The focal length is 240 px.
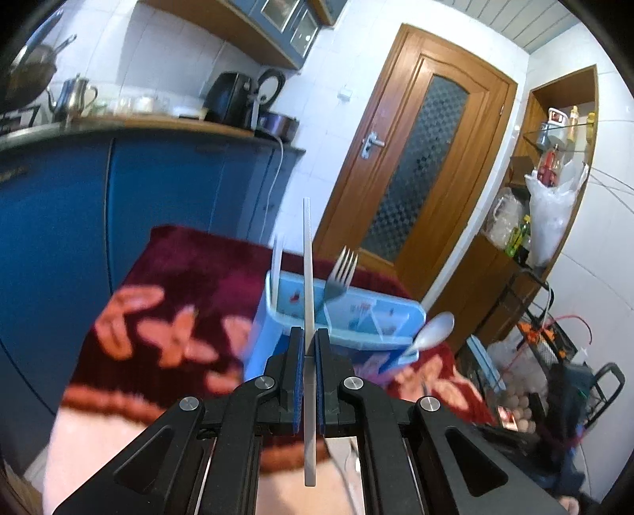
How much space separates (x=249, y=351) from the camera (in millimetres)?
240

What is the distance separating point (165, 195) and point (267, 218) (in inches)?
35.78

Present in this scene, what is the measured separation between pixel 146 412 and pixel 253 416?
0.18 meters

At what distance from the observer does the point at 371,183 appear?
1377 millimetres

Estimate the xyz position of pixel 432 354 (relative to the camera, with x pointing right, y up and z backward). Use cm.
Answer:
(22.1, -15.3, -39.0)

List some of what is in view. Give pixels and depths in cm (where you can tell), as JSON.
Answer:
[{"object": "chopstick", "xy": [308, 277]}, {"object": "box", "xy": [357, 317], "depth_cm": 27.1}]

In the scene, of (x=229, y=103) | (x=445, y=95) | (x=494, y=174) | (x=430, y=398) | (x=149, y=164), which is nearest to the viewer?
(x=430, y=398)

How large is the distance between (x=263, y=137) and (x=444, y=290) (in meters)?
1.35

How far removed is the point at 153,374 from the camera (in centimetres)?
19.1

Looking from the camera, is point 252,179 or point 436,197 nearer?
point 252,179

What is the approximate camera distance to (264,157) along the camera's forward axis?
1.04 m

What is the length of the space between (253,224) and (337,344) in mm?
1202

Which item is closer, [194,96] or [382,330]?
[382,330]

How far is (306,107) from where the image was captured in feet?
4.26

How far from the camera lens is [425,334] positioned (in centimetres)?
27.3

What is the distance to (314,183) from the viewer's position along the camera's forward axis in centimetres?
149.0

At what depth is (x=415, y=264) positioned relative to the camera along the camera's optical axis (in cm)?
150.4

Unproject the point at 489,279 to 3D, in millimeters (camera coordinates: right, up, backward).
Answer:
(838, -37, -932)
